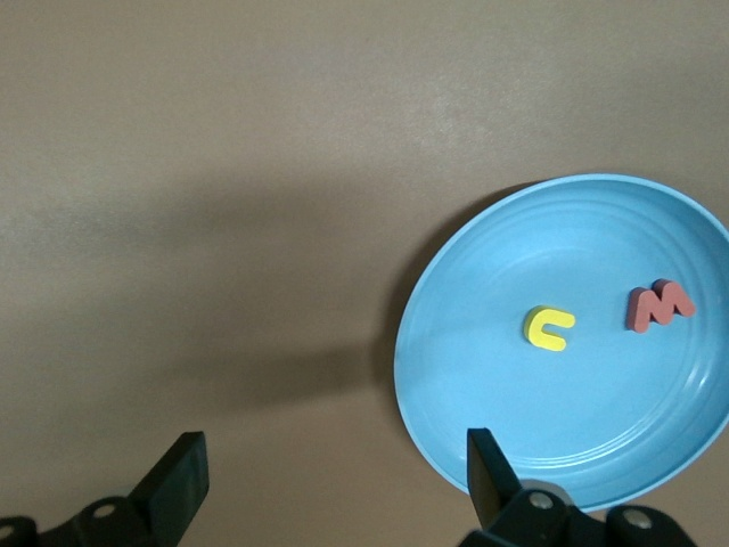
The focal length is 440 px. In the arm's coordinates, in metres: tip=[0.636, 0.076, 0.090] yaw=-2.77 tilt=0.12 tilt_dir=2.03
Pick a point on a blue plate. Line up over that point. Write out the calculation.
Blue plate: at (478, 376)
Going straight down, the gripper lands at: (345, 343)
Gap right in the image ~ 0.077 m
Gap up in the image ~ -0.020 m
Image right, in the arm's axes = (cos(yaw), sin(yaw)) = (cos(-2.77), sin(-2.77)) = (-0.932, -0.363)
Image up, in the arm's axes = (-sin(yaw), cos(yaw)) = (0.363, -0.932)
Move = gap right * image right + gap up * image up = 0.077 * (-0.932, -0.363) + (-0.020) * (0.363, -0.932) = (-0.079, -0.009) m
Target = tip + move = (0.636, 0.076) + (-0.079, -0.009) = (0.557, 0.067) m
Distance to move = sqrt((-0.079)**2 + (-0.009)**2) = 0.080 m
Lined up to begin with (within 0.02 m)? 0.080 >= 0.02, so no
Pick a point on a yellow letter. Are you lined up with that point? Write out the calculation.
Yellow letter: at (535, 329)
Going straight down, the gripper lands at: (345, 343)
Gap right in the image ~ 0.106 m
Gap up in the image ~ 0.009 m
Image right, in the arm's axes = (cos(yaw), sin(yaw)) = (cos(-2.77), sin(-2.77)) = (-0.932, -0.363)
Image up, in the arm's axes = (-sin(yaw), cos(yaw)) = (0.363, -0.932)
Move = gap right * image right + gap up * image up = 0.106 * (-0.932, -0.363) + 0.009 * (0.363, -0.932) = (-0.096, -0.047) m
Target = tip + move = (0.636, 0.076) + (-0.096, -0.047) = (0.540, 0.029) m
Distance to move = sqrt((-0.096)**2 + (-0.047)**2) = 0.107 m
Lined up (within 0.02 m)? 0.107 >= 0.02, so no
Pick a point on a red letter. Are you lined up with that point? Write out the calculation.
Red letter: at (661, 307)
Going straight down, the gripper lands at: (345, 343)
Gap right in the image ~ 0.176 m
Gap up in the image ~ 0.020 m
Image right, in the arm's axes = (cos(yaw), sin(yaw)) = (cos(-2.77), sin(-2.77)) = (-0.932, -0.363)
Image up, in the arm's axes = (-sin(yaw), cos(yaw)) = (0.363, -0.932)
Move = gap right * image right + gap up * image up = 0.176 * (-0.932, -0.363) + 0.020 * (0.363, -0.932) = (-0.157, -0.083) m
Target = tip + move = (0.636, 0.076) + (-0.157, -0.083) = (0.479, -0.007) m
Distance to move = sqrt((-0.157)**2 + (-0.083)**2) = 0.178 m
Lined up (within 0.02 m)? 0.178 >= 0.02, so no
